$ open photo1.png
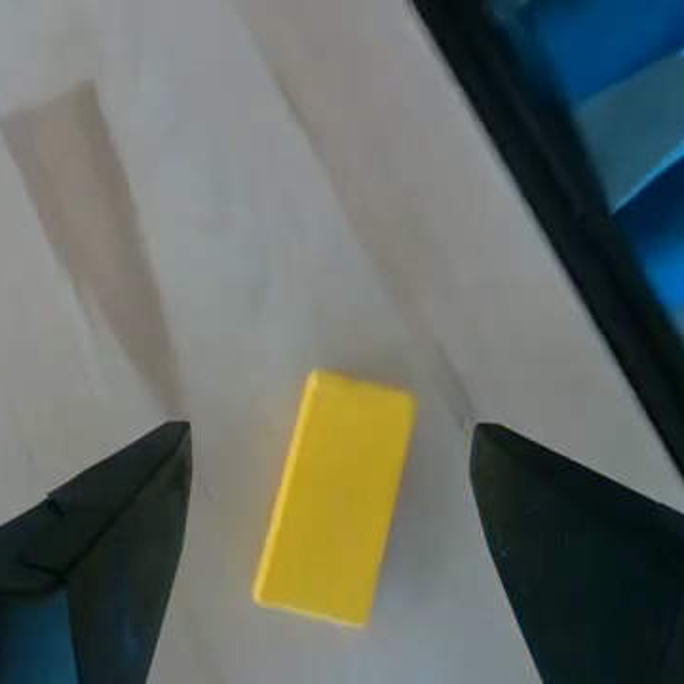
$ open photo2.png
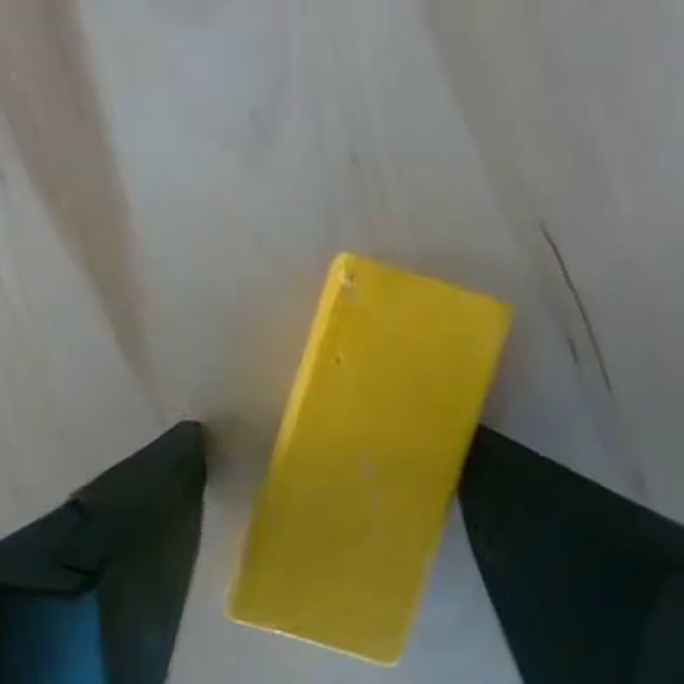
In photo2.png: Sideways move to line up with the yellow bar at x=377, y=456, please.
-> 4 millimetres to the right.
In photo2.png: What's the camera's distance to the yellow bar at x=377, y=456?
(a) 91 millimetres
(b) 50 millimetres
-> a
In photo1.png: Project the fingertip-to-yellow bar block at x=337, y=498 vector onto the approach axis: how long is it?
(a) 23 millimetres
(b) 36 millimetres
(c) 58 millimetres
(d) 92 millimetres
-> b
